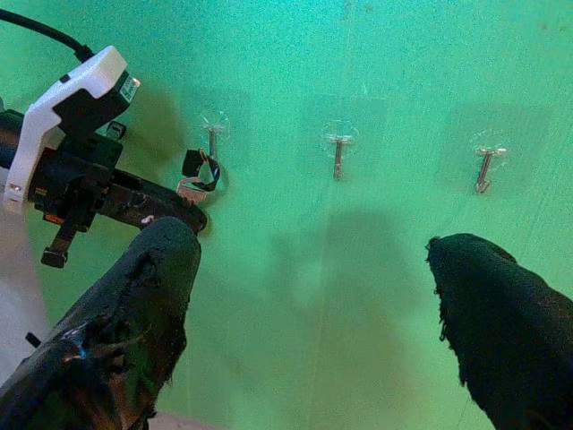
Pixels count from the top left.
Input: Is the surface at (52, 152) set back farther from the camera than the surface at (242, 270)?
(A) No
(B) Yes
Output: A
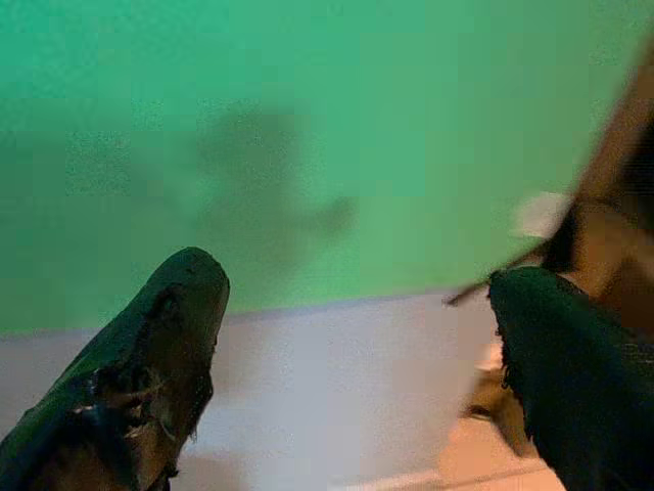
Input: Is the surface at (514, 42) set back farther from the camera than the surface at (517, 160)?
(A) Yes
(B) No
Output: B
